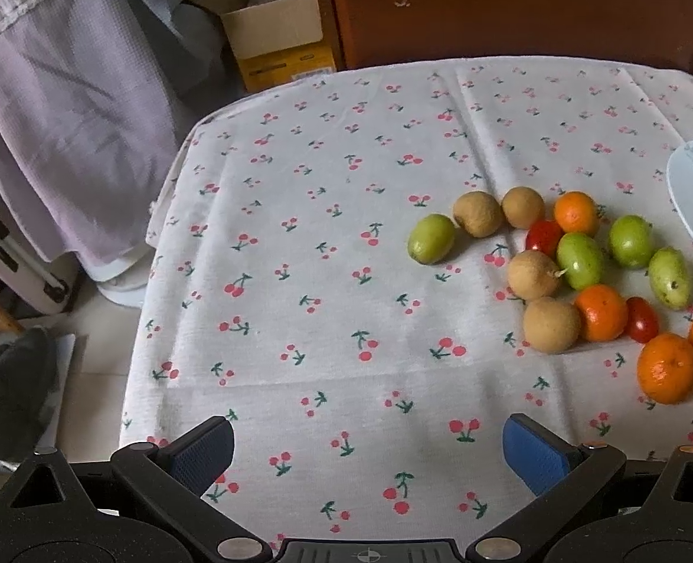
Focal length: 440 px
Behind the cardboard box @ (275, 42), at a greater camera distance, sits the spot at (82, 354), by 7 inches.
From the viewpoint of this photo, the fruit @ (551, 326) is 8 inches away.
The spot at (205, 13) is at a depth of 19 inches.
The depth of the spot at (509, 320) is 9 inches.
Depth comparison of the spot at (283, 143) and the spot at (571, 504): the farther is the spot at (283, 143).
